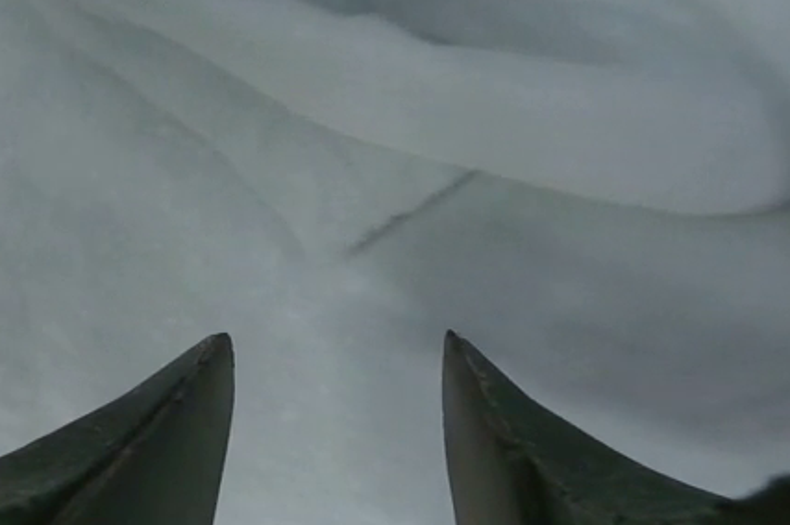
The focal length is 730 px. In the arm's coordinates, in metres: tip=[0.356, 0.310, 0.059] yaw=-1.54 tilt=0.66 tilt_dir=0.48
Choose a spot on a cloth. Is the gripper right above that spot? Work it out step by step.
Cloth: at (328, 91)
Where the gripper would land: (398, 286)
Gap right in the picture ≈ -0.017 m
Gap up in the picture ≈ 0.050 m
Picture right, in the arm's axes = (cos(yaw), sin(yaw)) = (cos(-1.54), sin(-1.54)) = (0.031, -1.000)
Picture up, in the arm's axes = (-sin(yaw), cos(yaw)) = (1.000, 0.031)
Move = gap right * picture right + gap up * picture up = -0.017 * (0.031, -1.000) + 0.050 * (1.000, 0.031) = (0.049, 0.019) m
Goal = tip + move = (0.356, 0.310) + (0.049, 0.019) = (0.405, 0.329) m
Distance to move = sqrt(0.049^2 + 0.019^2) = 0.053 m
Lined up (within 0.02 m)? 0.053 >= 0.02, so no
